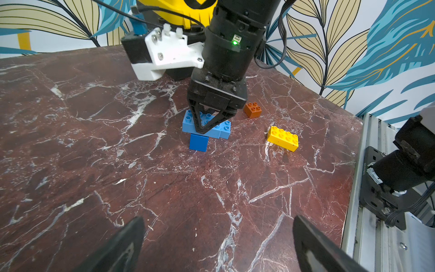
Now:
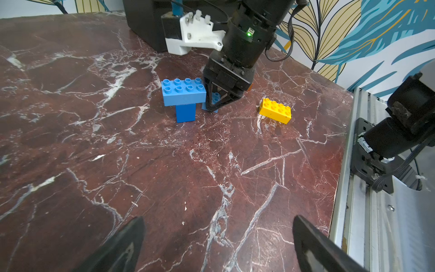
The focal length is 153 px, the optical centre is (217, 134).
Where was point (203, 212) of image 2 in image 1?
[212, 240]
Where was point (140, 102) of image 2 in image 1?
[158, 129]
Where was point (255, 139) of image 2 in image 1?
[263, 166]
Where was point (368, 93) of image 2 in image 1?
[379, 119]
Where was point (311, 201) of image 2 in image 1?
hidden
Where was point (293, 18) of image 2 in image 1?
[301, 47]
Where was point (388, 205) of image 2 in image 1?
[400, 243]
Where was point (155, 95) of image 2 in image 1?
[171, 122]
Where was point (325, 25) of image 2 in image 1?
[332, 54]
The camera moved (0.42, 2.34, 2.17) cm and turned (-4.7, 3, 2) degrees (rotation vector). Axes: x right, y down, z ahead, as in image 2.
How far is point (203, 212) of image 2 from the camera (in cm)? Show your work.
Match in image 1: (212, 240)
Lens distortion: small, but non-square pixels can throw off triangulation
Depth ≈ 19.2 cm
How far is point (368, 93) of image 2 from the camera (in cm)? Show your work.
Match in image 1: (379, 119)
Lens distortion: small
With the camera's turn undone = (379, 119) rotated by (4.7, -3, -2) degrees = (364, 102)
Disparity in y = 102 − 93 = 9 px, too small to triangulate
Depth ≈ 53.9 cm
